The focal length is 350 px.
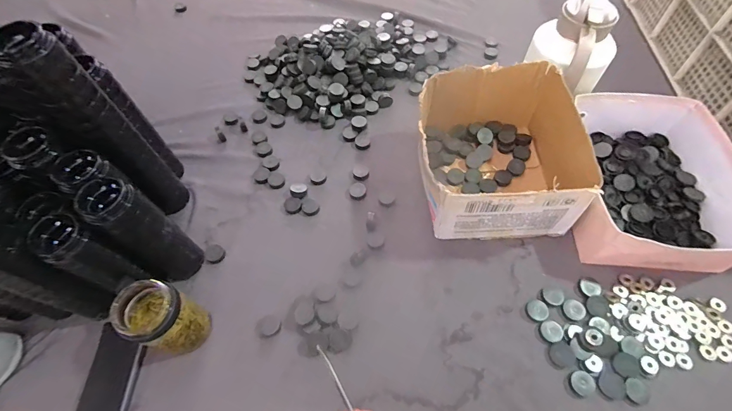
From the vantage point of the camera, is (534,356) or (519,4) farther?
(519,4)

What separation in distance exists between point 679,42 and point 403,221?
82.2 cm

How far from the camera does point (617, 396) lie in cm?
48.4

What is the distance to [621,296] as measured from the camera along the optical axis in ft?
1.850

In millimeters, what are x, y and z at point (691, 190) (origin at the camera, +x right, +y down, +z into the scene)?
(587, -27, 634)

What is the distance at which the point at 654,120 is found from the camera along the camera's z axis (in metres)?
0.701

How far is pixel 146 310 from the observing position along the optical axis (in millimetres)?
506

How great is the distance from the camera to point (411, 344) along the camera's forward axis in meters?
0.539

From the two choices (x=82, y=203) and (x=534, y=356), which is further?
(x=534, y=356)

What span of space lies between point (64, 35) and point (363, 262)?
1.994 ft

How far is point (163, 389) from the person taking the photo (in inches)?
20.86

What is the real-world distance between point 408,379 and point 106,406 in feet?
1.412

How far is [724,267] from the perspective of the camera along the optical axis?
563mm

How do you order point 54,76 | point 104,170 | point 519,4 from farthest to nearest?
point 519,4 > point 104,170 > point 54,76

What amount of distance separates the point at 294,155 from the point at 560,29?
55.8cm

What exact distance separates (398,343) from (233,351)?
0.260 m

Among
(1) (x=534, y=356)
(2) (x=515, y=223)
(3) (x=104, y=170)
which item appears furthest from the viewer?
(2) (x=515, y=223)

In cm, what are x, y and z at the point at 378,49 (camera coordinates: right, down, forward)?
(3.0, -37.7, 84.6)

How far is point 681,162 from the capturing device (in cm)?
68.5

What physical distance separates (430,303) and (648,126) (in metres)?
0.584

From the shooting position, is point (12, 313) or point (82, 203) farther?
point (12, 313)

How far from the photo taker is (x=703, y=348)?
1.714 ft

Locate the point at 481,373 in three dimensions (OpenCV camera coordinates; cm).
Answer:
(17.1, 24.9, 52.1)
